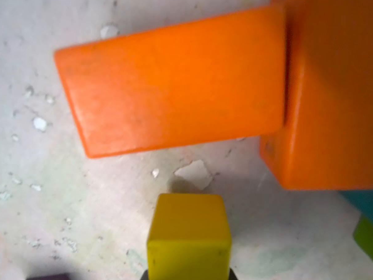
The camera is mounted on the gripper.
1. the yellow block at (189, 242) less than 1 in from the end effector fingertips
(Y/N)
N
